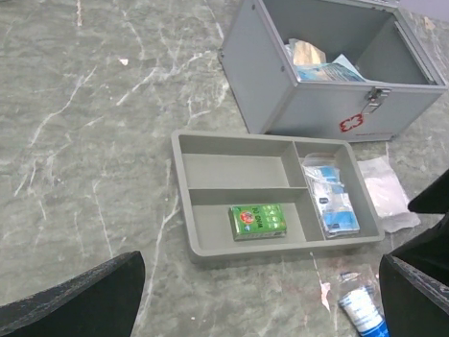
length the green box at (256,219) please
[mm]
Estimated 58 millimeters.
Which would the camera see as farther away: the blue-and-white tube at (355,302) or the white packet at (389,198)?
The white packet, by depth.
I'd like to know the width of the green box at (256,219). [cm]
I'd say 3.6 centimeters.
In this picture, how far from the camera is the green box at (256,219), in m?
The green box at (256,219) sits about 0.439 meters away.
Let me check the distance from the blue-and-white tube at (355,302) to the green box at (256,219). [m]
My estimate is 0.137 meters.
